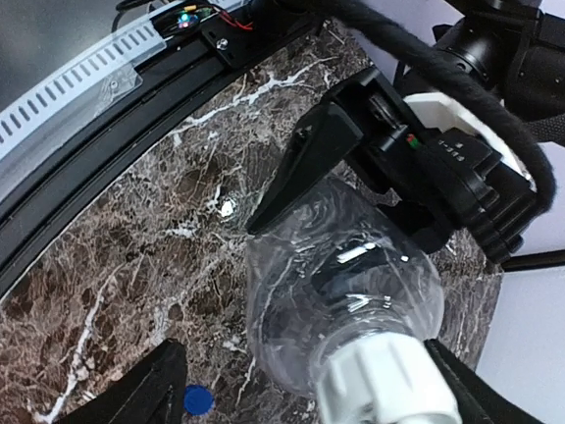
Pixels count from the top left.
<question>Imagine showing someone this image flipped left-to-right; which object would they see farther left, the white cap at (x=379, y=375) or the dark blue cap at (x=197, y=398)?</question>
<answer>The white cap</answer>
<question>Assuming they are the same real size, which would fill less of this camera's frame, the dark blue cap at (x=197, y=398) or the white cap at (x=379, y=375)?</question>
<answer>The dark blue cap</answer>
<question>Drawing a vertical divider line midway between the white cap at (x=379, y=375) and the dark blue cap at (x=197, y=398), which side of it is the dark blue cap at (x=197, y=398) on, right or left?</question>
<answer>Left</answer>
